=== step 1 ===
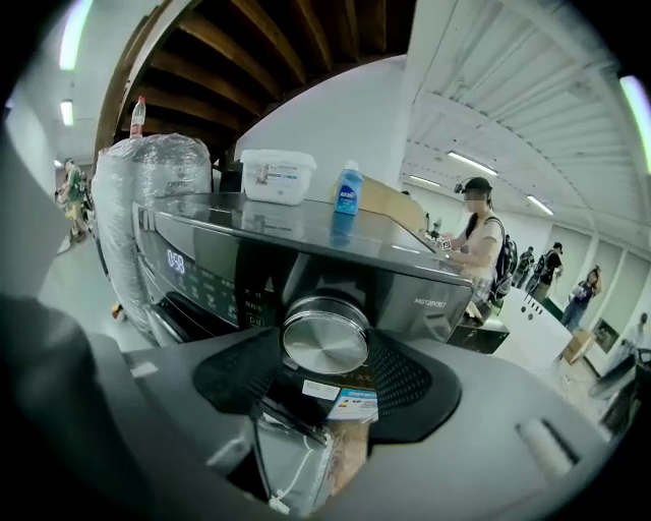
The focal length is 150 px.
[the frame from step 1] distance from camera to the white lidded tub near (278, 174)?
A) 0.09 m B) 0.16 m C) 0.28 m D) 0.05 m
C) 0.28 m
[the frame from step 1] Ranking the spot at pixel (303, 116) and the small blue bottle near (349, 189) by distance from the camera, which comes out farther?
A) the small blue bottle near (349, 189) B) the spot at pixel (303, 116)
B) the spot at pixel (303, 116)
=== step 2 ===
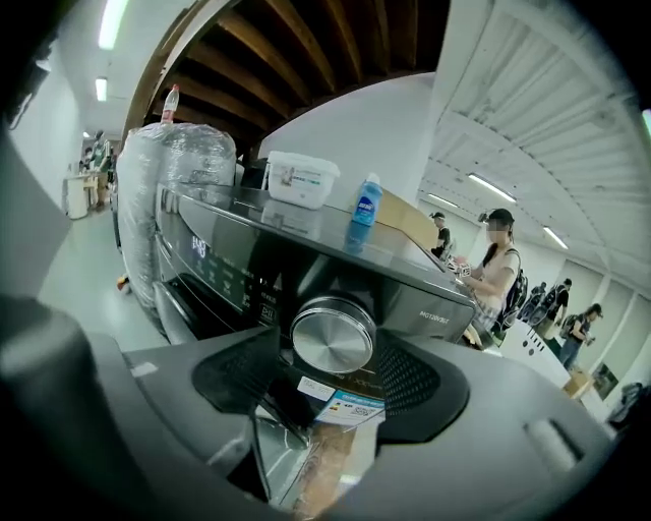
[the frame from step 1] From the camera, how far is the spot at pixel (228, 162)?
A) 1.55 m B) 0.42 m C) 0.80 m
A) 1.55 m
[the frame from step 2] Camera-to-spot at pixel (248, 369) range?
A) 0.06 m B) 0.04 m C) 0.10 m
A) 0.06 m
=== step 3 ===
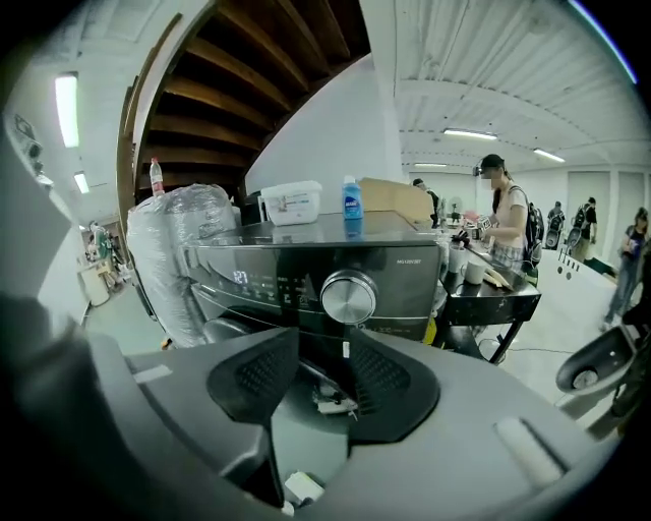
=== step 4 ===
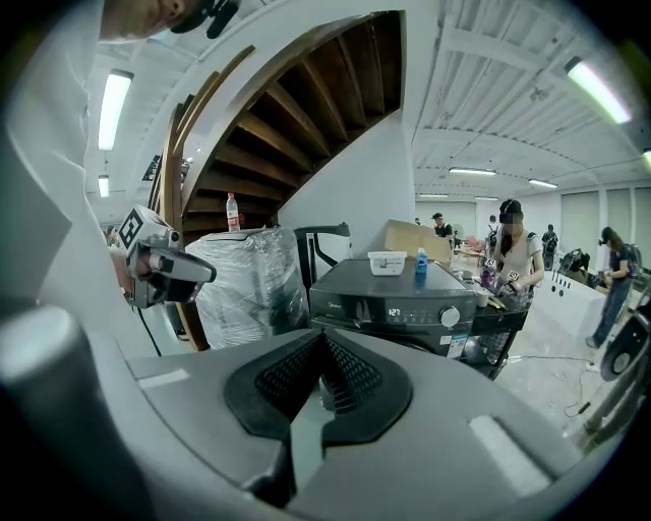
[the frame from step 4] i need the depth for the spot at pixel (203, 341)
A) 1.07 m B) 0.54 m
A) 1.07 m
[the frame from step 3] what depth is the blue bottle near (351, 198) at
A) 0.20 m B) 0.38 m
B) 0.38 m
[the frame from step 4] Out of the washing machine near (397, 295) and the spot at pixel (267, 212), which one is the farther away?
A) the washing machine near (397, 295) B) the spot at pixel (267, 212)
B) the spot at pixel (267, 212)
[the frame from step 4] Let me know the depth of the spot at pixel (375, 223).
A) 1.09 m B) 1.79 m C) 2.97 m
B) 1.79 m
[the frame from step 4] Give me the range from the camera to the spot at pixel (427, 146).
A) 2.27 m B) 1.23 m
A) 2.27 m
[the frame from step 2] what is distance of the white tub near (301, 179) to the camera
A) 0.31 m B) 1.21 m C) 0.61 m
A) 0.31 m
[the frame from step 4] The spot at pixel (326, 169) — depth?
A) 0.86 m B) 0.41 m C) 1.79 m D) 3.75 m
C) 1.79 m
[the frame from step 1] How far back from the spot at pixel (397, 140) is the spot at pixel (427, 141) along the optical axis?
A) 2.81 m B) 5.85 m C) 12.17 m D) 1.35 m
D) 1.35 m
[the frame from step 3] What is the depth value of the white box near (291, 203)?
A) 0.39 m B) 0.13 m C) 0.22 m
A) 0.39 m
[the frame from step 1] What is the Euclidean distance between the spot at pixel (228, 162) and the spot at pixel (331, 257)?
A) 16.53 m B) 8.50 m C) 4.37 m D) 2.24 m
D) 2.24 m
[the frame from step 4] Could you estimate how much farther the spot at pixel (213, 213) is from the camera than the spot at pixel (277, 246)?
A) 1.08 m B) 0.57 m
B) 0.57 m
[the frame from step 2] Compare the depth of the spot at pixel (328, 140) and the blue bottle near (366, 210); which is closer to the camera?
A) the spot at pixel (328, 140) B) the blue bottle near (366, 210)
B) the blue bottle near (366, 210)
